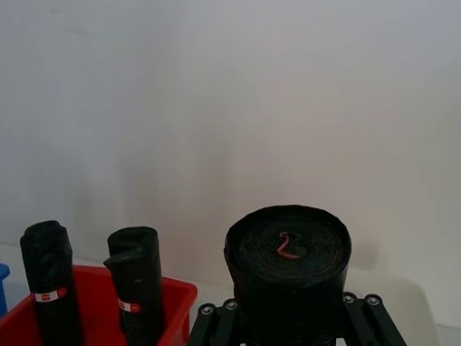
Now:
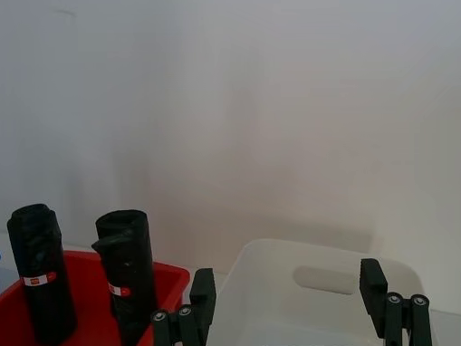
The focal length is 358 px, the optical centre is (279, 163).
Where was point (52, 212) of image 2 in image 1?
[64, 229]
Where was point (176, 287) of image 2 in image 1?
[184, 302]
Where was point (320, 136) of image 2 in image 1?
[325, 153]
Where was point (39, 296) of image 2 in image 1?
[49, 312]
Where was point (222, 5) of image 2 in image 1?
[230, 27]
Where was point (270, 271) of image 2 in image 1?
hidden
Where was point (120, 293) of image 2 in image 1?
[129, 309]
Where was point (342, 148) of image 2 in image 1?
[347, 164]
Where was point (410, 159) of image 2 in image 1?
[414, 176]
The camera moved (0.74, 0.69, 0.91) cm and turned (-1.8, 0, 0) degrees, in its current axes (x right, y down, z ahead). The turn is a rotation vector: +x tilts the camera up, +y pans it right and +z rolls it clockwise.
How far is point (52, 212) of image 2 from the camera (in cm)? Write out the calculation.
Match in image 1: (64, 229)
Lens distortion: small
Corrected for the turn = (64, 229) rotated by (1.8, 0, 0) degrees = (65, 217)
Parallax in x = 65 - 52 = 13 px
Pixels from centre = 65 - 279 = -214 px
Depth = (focal length * move right - pixels from centre * move ahead) / parallax = (358 * 0.74 - (-214) * 0.91) / 13 = (264.92 - (-194.74)) / 13 = 459.66 / 13 = 35.4 cm
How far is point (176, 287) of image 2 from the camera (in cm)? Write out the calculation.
Match in image 1: (184, 302)
Lens distortion: small
Corrected for the turn = (184, 302) rotated by (1.8, 0, 0) degrees = (185, 289)
Parallax in x = 185 - 176 = 9 px, too small to triangulate
Depth by eye ~ 39.9 cm
